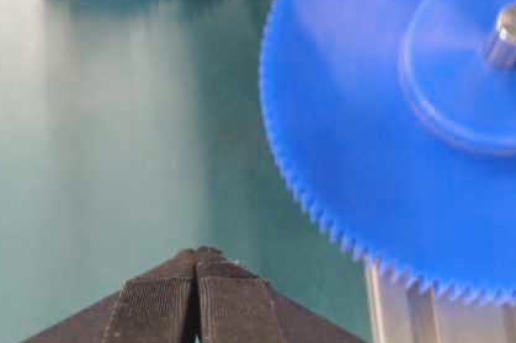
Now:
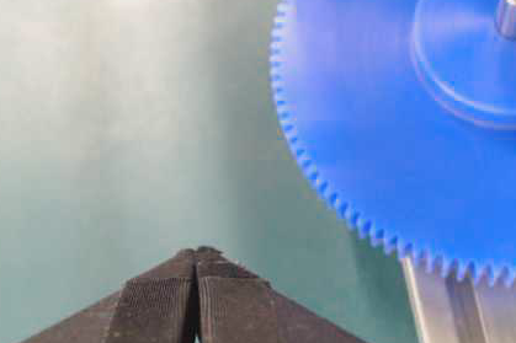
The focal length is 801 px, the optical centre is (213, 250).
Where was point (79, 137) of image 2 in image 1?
[58, 106]
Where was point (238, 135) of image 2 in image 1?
[218, 123]
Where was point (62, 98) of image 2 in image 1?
[43, 65]
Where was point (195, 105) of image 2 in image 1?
[178, 87]
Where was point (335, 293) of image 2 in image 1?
[299, 289]
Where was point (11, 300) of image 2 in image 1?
out of view
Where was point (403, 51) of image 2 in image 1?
[392, 65]
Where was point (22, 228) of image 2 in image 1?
out of view
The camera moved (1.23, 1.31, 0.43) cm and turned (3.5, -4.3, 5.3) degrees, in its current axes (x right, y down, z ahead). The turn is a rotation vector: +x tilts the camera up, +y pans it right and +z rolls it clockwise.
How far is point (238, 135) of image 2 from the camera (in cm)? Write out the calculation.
Same point in image 1: (218, 123)
Lens distortion: small
With the camera's turn undone = (218, 123) rotated by (-3.5, 4.3, -5.3) degrees = (268, 170)
Parallax in y = 170 - 135 = 35 px
Pixels from centre = 170 - 250 = -80 px
Depth = (focal length * move down - pixels from centre * move ahead) / parallax = (801 * 1.31 - (-80) * 0.43) / 35 = (1049.31 - (-34.4)) / 35 = 1083.71 / 35 = 31.0 cm
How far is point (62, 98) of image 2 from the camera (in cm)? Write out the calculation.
Same point in image 1: (43, 65)
Lens distortion: small
With the camera's turn undone = (43, 65) rotated by (-3.5, 4.3, -5.3) degrees = (93, 131)
Parallax in y = 131 - 98 = 33 px
Pixels from centre = 131 - 250 = -119 px
Depth = (focal length * move down - pixels from centre * move ahead) / parallax = (801 * 1.31 - (-119) * 0.43) / 33 = (1049.31 - (-51.17)) / 33 = 1100.48 / 33 = 33.3 cm
